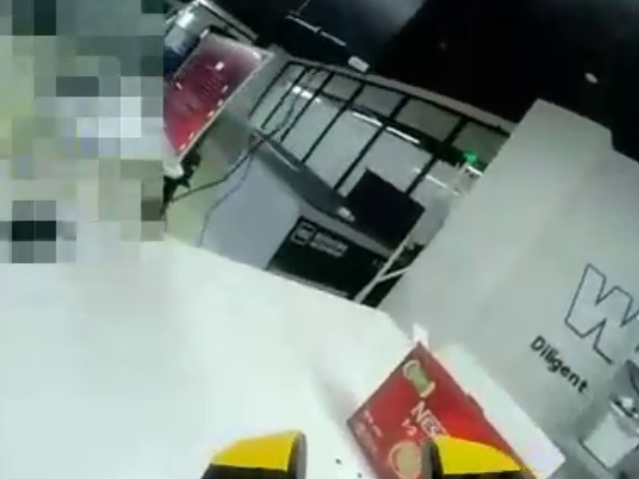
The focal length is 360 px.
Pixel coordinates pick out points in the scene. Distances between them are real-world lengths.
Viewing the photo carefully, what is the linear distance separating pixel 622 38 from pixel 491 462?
229.1 centimetres

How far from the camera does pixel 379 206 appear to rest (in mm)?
3179

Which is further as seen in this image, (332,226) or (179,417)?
(332,226)

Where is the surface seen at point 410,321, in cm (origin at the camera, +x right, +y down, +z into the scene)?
(68.7, 62.8, 261.8)

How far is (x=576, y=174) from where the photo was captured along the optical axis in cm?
205.4

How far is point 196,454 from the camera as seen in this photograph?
0.28 m

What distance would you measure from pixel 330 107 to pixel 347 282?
3504mm

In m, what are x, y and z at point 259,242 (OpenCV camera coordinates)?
(-0.398, 0.015, 2.345)

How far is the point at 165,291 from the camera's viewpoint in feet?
1.62

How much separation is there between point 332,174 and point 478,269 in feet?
9.18

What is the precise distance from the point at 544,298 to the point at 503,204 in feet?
2.45

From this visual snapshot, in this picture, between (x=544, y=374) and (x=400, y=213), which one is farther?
(x=400, y=213)

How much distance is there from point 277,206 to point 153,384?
6.586 ft

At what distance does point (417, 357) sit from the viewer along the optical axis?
428 mm

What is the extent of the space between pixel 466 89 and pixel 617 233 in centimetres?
215.2

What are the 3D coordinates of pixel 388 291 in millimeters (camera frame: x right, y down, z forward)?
(549, 416, 2820)

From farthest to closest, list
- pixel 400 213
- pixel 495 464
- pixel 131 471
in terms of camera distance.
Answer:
1. pixel 400 213
2. pixel 131 471
3. pixel 495 464

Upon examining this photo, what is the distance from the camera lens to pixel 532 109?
7.912 ft

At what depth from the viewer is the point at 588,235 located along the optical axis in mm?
2011

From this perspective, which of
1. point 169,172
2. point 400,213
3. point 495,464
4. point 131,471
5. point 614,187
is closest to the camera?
point 495,464

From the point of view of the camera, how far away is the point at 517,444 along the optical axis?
0.30 metres

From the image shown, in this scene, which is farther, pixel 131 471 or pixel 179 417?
pixel 179 417

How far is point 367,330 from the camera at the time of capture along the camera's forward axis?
0.89m
